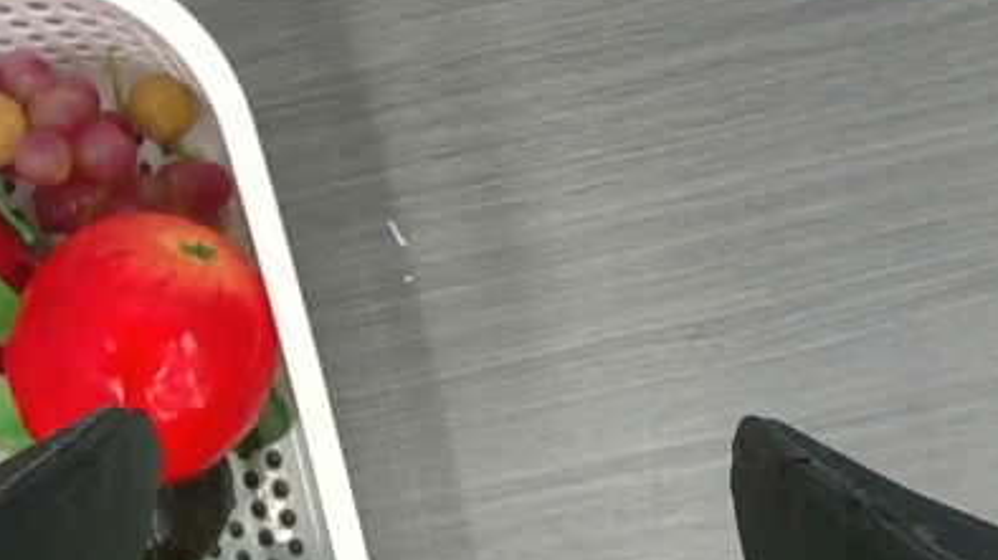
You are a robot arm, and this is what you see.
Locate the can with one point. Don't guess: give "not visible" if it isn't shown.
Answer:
not visible
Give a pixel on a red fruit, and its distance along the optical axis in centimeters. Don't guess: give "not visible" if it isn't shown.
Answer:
(145, 333), 27.6 cm
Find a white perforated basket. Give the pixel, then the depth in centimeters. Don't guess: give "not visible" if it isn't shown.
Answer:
(290, 295), 29.3 cm
